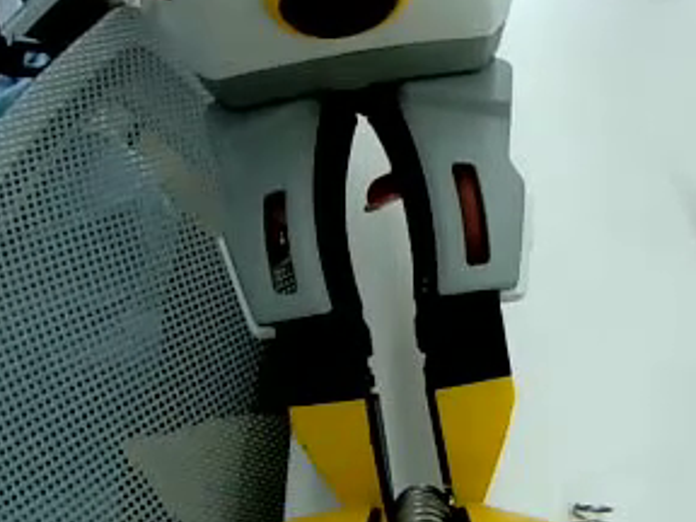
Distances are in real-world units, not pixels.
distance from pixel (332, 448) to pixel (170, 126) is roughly 192 mm
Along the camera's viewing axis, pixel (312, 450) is 125 mm out.
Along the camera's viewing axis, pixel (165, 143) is 251 mm out.
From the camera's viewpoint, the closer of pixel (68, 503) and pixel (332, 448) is pixel (332, 448).
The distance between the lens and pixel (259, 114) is 131 mm.
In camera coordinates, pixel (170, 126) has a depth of 249 mm.
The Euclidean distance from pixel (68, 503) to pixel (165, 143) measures 180 mm.
